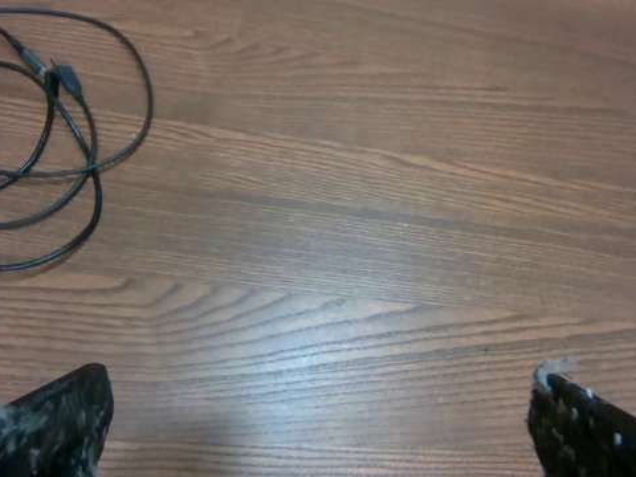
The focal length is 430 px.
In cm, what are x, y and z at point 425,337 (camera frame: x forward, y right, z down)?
(38.3, 9.7, 8.8)

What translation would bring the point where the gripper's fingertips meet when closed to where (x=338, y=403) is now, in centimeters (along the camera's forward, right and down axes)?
(25.3, 1.6, 10.0)

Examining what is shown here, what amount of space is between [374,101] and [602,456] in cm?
44.7

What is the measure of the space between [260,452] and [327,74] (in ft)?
1.25

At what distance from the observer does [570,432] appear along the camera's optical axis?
7.9cm

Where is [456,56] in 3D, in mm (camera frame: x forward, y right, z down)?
(529, 172, -226)

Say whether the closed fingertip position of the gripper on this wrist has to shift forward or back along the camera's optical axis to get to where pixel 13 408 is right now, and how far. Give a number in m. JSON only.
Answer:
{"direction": "back", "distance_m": 0.024}

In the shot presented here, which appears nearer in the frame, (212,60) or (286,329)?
(286,329)

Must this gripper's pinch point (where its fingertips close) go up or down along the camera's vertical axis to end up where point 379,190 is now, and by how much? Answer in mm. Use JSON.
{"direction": "up", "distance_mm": 82}

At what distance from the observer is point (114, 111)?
0.41 meters

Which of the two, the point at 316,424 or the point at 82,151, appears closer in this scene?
the point at 316,424

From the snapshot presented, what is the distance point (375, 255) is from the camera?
40.4cm

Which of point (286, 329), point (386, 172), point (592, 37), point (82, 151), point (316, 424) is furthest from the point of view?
point (592, 37)

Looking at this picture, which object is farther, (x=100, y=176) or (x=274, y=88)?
(x=274, y=88)

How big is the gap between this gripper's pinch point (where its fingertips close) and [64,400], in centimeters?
5.0

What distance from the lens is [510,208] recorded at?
45.3 centimetres

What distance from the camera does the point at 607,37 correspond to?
0.60 meters

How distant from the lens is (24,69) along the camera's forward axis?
16.05 inches

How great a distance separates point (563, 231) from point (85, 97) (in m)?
0.51

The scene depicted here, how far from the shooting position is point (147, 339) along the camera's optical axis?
34.1 centimetres

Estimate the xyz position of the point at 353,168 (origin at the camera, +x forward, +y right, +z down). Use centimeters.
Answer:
(43.6, 3.6, -7.0)

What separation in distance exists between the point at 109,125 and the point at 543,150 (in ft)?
1.54

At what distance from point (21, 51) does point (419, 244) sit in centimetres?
42.0

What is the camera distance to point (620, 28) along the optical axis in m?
0.62

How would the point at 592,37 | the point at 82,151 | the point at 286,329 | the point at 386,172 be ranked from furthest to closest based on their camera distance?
the point at 592,37 > the point at 386,172 > the point at 82,151 > the point at 286,329

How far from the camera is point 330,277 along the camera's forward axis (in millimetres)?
388

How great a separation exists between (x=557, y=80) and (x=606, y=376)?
1.212 feet
